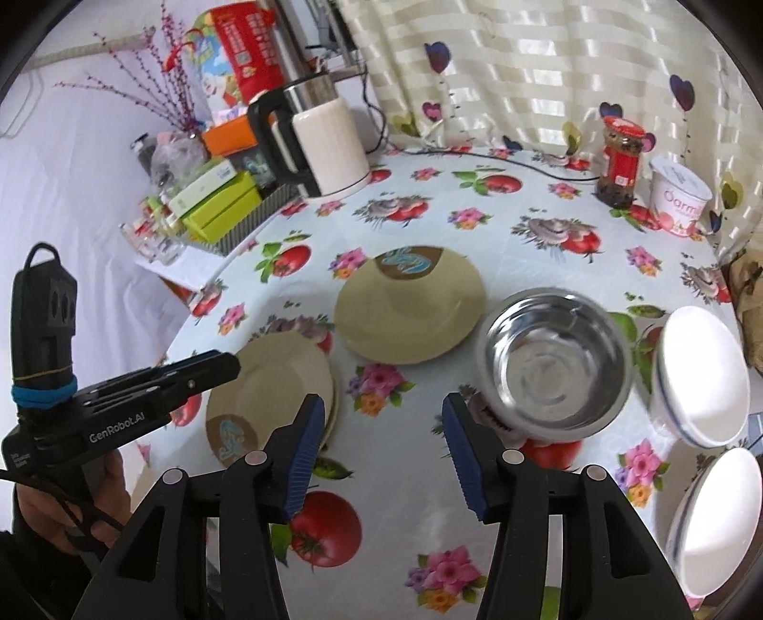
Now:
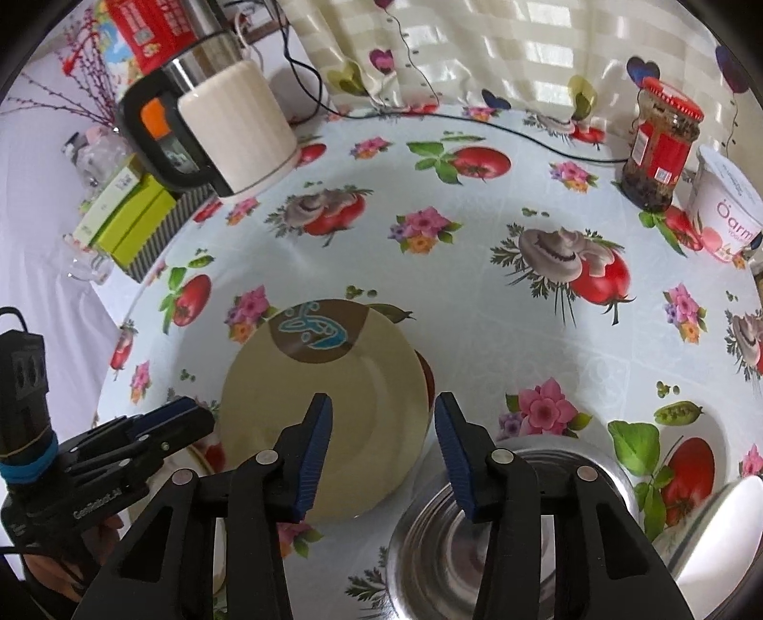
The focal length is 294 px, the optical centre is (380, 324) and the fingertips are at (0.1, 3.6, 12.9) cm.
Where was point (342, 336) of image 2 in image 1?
[426, 264]
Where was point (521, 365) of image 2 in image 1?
[534, 279]
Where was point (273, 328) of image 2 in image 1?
[378, 262]
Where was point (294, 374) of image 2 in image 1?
[393, 287]
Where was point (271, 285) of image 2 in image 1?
[366, 247]
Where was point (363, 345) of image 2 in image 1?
[440, 267]
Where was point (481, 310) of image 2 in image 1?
[507, 255]
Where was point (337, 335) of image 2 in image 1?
[423, 263]
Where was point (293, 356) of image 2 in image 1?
[392, 277]
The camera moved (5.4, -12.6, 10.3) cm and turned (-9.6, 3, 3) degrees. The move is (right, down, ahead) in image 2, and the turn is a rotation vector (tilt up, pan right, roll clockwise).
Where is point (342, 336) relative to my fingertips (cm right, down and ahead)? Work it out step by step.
Match in image 1: (426, 264)
Lens distortion: small
Without the rotation = (426, 264) rotated by (9.6, -3, -3) degrees = (408, 209)
Disparity in y = 209 - 336 = -127 px
Pixels from centre = 209 - 324 = -115 px
Depth = (focal length * move down - pixels from centre * move ahead) / disparity = (294 * (-12.6) - (-115) * 10.3) / (-127) = (-3704.4 - (-1184.5)) / (-127) = -2519.9 / (-127) = 19.8 cm
Right of the camera = (x - centre x) * depth / focal length = (342 - 380) * 19.8 / 294 = -2.6 cm
Down from the camera = (y - centre y) * depth / focal length = (336 - 324) * 19.8 / 294 = 0.8 cm
From the fingertips = (right, down, depth) - fingertips = (-2.6, 0.8, 19.8) - (0.1, 3.6, 12.9) = (-2.7, -2.8, 6.9) cm
Between the fingers? no
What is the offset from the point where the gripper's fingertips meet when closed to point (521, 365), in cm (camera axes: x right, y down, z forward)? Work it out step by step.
Match in image 1: (534, 279)
Lens distortion: too large to triangulate
Depth: about 16.8 cm
Right of the camera: about 8.8 cm
Down from the camera: about 2.6 cm
From the fingertips = (right, down, depth) - fingertips = (8.8, 2.6, 16.8) - (0.1, 3.6, 12.9) = (8.7, -1.0, 3.9) cm
Between the fingers? no
